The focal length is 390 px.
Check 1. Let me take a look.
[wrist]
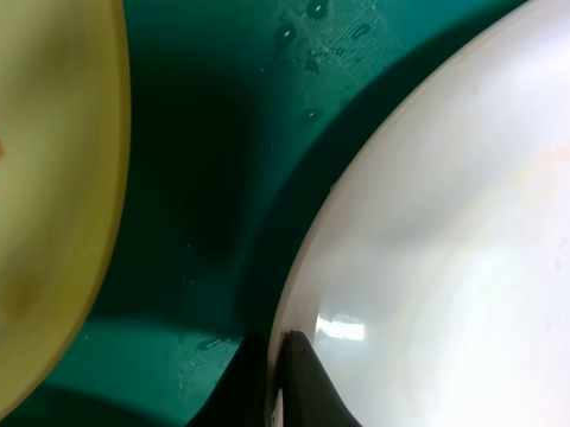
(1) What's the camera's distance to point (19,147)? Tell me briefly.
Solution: Looks like 0.074 m.
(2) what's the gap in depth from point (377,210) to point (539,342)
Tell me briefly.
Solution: 0.023 m, approximately.
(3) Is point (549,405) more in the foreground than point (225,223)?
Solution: no
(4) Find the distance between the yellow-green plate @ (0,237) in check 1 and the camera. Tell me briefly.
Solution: Around 0.080 m.
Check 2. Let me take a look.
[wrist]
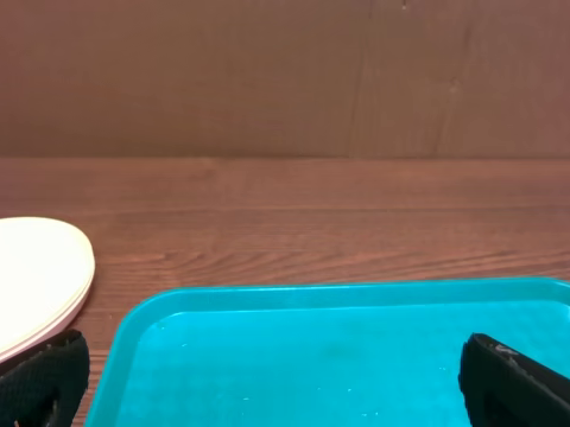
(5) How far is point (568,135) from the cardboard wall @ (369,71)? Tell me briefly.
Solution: Approximately 0.362 m.
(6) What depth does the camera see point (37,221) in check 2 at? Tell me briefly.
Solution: The camera is 0.383 m from point (37,221) in check 2.
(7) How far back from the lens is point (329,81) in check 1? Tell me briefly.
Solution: Its depth is about 0.083 m.
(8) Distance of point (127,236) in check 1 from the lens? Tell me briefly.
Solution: Depth: 0.088 m.
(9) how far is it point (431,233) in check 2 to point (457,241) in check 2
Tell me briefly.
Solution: Straight line: 0.029 m.
